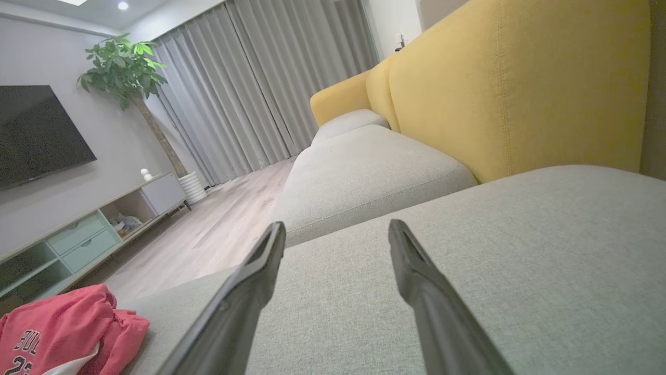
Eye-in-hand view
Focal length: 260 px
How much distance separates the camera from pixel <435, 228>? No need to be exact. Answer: Approx. 0.35 meters.
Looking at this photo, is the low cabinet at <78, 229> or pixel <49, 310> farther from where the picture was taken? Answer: The low cabinet at <78, 229>.
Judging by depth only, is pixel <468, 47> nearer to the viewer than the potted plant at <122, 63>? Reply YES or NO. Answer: YES.
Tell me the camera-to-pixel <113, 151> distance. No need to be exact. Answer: Approx. 2.60 meters.
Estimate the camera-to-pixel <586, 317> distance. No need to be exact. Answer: Approx. 0.18 meters.
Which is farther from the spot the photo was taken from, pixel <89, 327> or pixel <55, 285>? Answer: Pixel <55, 285>.
